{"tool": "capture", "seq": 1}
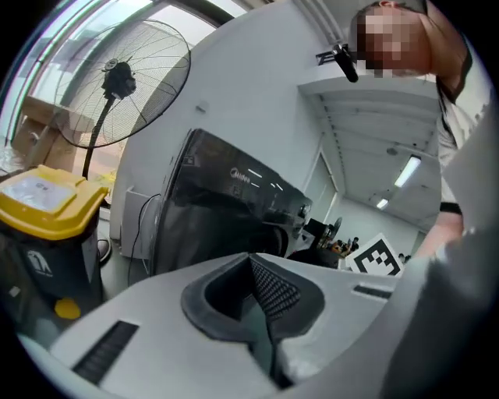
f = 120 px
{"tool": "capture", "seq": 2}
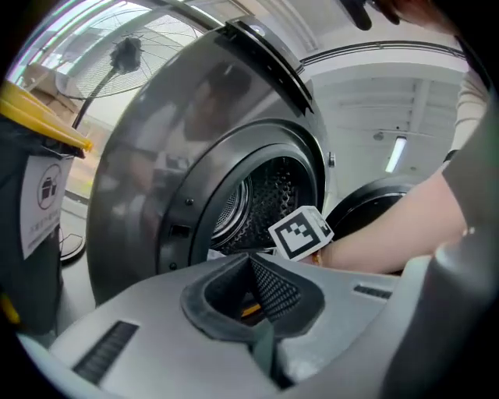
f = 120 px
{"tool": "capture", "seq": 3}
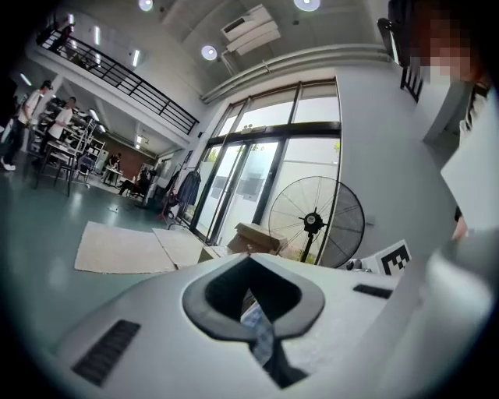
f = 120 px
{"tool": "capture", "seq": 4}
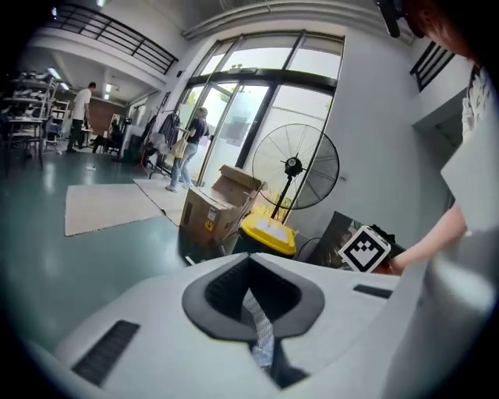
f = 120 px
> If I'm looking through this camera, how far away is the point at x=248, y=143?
Roughly 5.8 feet.
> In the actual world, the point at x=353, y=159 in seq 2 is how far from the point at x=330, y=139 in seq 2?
~3.4 feet
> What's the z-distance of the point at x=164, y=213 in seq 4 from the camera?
Estimated at 4.1 feet.
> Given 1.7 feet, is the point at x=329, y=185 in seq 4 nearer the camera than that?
No.
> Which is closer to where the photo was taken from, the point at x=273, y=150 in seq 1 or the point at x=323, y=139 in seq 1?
The point at x=273, y=150 in seq 1, I think.
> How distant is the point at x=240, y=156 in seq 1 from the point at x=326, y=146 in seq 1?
It comes to 9.5 feet.
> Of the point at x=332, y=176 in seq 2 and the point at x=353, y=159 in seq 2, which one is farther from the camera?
That would be the point at x=332, y=176 in seq 2.
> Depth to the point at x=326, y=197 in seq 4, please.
Looks like 3.8 feet.
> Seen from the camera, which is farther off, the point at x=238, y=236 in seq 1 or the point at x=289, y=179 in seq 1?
Farther: the point at x=289, y=179 in seq 1
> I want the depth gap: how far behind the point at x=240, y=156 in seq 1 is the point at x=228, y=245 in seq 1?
Roughly 0.2 feet farther from the camera.
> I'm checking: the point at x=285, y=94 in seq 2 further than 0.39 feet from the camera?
Yes.
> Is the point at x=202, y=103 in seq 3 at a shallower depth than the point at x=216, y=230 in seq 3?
No.
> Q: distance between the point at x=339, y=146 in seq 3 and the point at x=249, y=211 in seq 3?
Around 5.8 feet, point to point.
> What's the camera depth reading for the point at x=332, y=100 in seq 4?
The depth is 4.1 feet.
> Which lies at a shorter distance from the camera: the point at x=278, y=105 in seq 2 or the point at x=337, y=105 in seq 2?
Going with the point at x=278, y=105 in seq 2.
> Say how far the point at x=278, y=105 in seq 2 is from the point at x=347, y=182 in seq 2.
Around 17.4 feet, point to point.
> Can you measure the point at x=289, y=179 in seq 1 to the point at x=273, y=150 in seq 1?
Roughly 1.9 feet.
